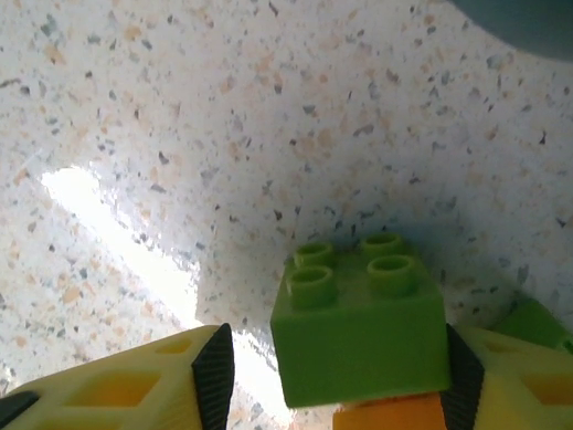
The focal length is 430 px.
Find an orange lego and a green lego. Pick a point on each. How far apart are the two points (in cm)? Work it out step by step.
Orange lego: at (384, 426), depth ≈ 10.3 cm
Green lego: at (356, 320), depth ≈ 7.6 cm
Offset in the image plane ≈ 3.5 cm
Depth offset = 10.3 - 7.6 = 2.7 cm
Total distance = √(offset in the image plane² + depth offset²) = √(3.5² + 2.7²) = 4.4 cm
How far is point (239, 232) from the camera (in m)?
0.108
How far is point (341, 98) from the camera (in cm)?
10.2
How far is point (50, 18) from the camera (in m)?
0.099
